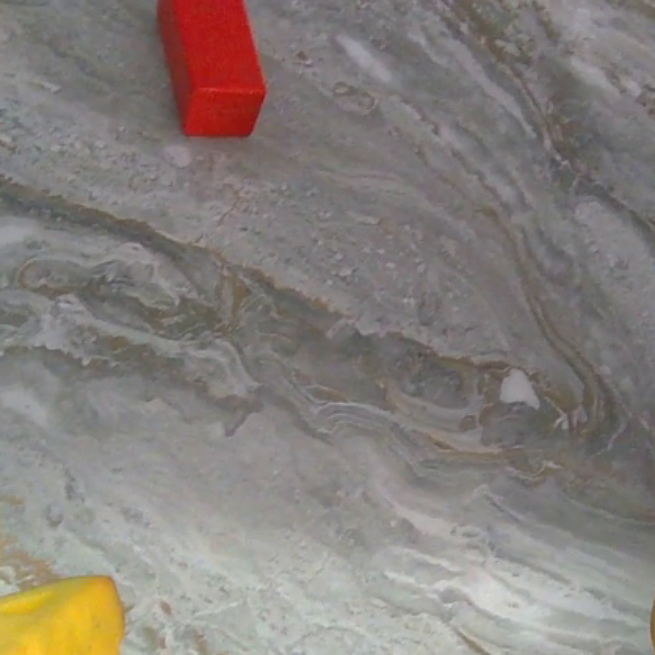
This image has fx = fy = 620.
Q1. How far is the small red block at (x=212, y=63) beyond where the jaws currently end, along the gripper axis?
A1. 19.5 centimetres

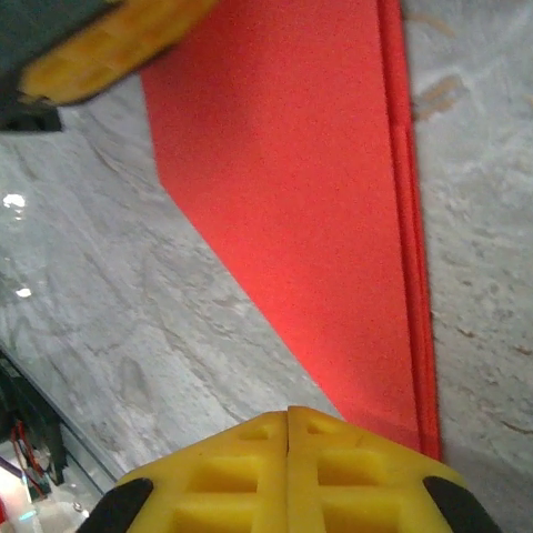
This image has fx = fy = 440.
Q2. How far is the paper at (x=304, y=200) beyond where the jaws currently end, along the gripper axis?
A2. 3.6 centimetres

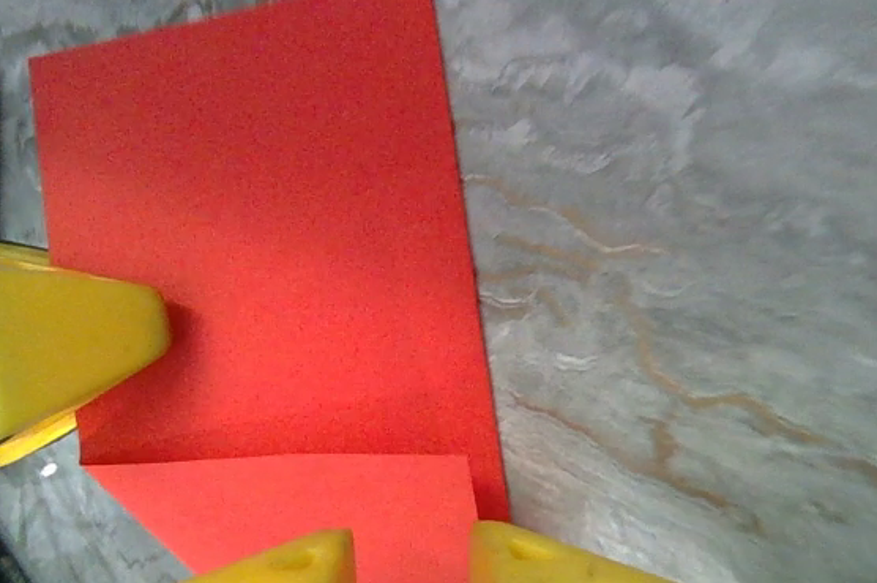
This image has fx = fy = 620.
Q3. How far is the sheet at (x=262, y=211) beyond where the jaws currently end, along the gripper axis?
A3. 6.6 centimetres

